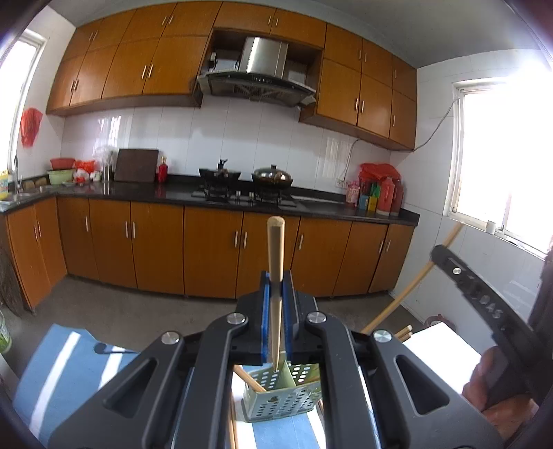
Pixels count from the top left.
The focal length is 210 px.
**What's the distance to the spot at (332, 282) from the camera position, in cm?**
166 cm

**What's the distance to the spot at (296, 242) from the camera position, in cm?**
148 cm

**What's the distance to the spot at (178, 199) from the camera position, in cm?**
123 cm

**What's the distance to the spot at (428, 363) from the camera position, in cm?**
38 cm

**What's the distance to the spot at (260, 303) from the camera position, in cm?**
9 cm

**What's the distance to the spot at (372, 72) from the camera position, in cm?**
140 cm

